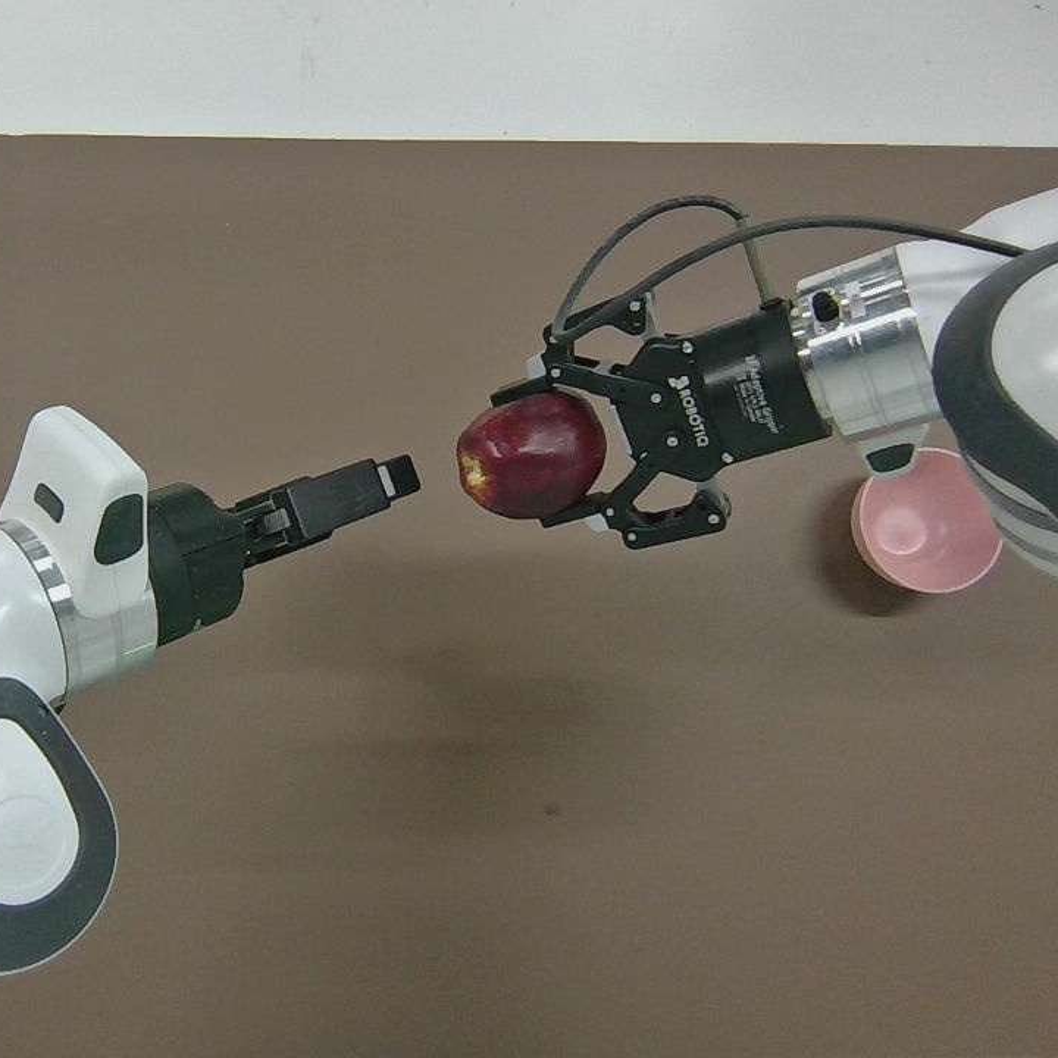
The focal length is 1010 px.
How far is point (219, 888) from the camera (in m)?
0.840
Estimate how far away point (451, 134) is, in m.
0.936
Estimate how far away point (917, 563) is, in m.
0.869
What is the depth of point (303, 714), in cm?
85.7
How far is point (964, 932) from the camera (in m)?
0.845
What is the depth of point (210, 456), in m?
0.888
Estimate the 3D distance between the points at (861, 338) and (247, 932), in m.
0.648
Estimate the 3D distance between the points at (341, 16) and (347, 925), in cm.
82.5
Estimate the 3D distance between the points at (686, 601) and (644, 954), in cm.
29.6
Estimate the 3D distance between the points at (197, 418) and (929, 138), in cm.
72.4
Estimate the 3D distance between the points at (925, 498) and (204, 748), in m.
0.662
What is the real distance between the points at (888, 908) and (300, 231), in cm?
78.0
